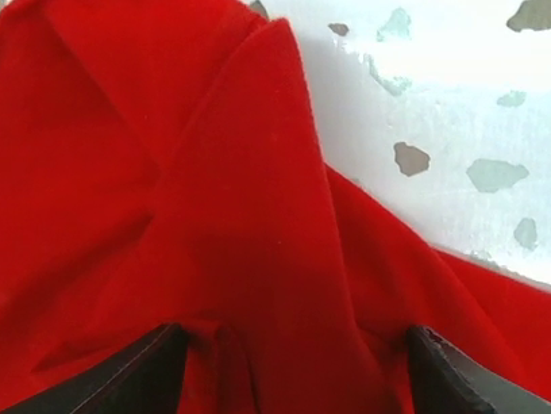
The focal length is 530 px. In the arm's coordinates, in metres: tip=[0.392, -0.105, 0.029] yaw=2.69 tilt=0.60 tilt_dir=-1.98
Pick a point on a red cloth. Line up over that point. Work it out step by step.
Red cloth: pixel (115, 176)
Where the gripper would land: (294, 334)
Error right in the image ≈ -0.051 m
Error up in the image ≈ 0.042 m
Image right, in the arm's axes = (cos(yaw), sin(yaw)) = (cos(2.69), sin(2.69)) = (-0.900, 0.436)
Image up, in the arm's axes = (-sin(yaw), cos(yaw)) = (-0.436, -0.900)
Move = error right · image right + error up · image up = -0.051 · (-0.900, 0.436) + 0.042 · (-0.436, -0.900) = (0.028, -0.060) m
New position = tip + move = (0.392, -0.105) + (0.028, -0.060) = (0.420, -0.165) m
Length of the move = √(0.028² + (-0.060)²) = 0.066 m
Lined up already (within 0.02 m)? 0.066 ≥ 0.02, so no
